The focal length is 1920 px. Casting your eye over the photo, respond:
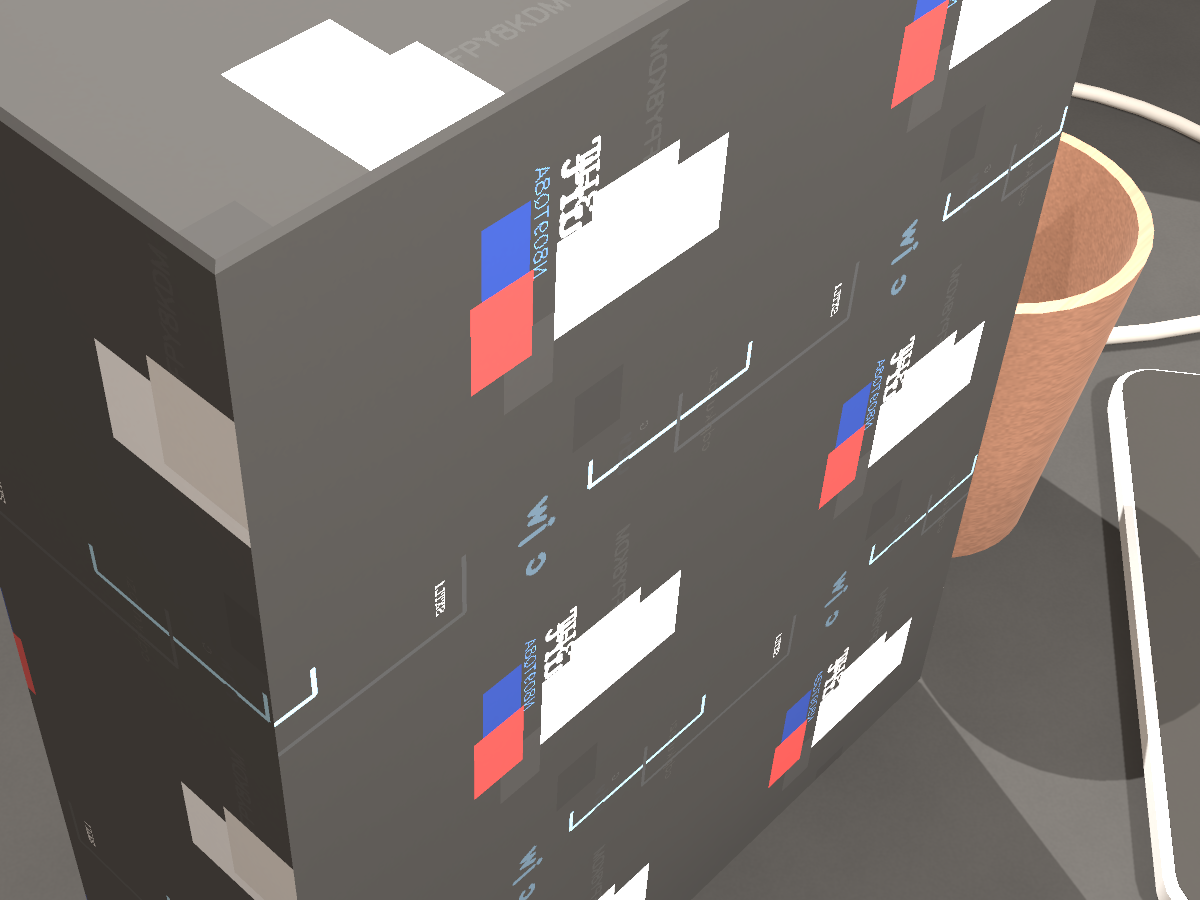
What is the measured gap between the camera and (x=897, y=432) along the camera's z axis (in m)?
0.32

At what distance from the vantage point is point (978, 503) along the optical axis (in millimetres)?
413

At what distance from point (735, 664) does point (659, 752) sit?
0.02 metres

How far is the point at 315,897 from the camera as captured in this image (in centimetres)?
24.5

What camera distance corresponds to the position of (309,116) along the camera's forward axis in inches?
7.27

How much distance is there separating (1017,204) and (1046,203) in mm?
112

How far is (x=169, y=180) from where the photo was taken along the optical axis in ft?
0.58

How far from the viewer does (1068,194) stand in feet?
1.34

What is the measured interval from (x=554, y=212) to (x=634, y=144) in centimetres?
1.3

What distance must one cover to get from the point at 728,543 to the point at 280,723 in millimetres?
91

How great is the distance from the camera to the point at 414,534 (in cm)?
21.7

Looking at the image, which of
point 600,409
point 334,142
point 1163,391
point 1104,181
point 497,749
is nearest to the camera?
point 334,142

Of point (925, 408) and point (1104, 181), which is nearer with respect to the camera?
point (925, 408)

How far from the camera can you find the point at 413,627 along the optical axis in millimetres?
228

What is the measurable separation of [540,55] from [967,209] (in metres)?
0.12

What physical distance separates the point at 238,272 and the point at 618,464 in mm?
85

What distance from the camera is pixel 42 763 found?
0.38 m

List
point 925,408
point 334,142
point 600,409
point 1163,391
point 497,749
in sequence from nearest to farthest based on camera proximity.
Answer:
point 334,142 → point 600,409 → point 497,749 → point 925,408 → point 1163,391

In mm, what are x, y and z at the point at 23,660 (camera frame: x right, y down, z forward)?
(-82, 30, 271)

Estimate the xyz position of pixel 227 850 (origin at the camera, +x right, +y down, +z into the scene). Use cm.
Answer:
(-4.9, 5.2, 25.1)

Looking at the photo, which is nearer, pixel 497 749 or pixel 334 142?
pixel 334 142

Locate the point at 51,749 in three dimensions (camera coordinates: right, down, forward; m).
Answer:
(-0.082, 0.045, 0.285)

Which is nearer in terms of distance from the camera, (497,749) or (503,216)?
(503,216)
